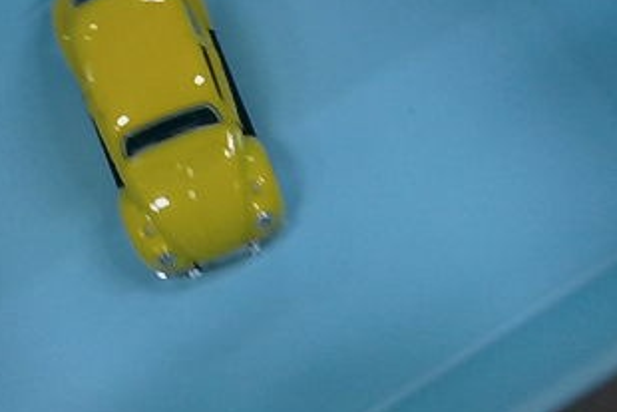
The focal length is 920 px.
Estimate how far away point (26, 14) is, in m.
0.32
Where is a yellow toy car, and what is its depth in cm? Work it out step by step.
Location: (200, 194)
Edge pixels: (97, 129), (230, 76)
Size in pixels = √((230 − 97)² + (129 − 76)²) = 143 px
Physical size ≈ 4.3 cm
Distance = focal length × physical size ÷ size in pixels = 920 × 4.3 ÷ 143 = 27.7 cm
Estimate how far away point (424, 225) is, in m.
0.30
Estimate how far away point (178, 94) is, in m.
0.27
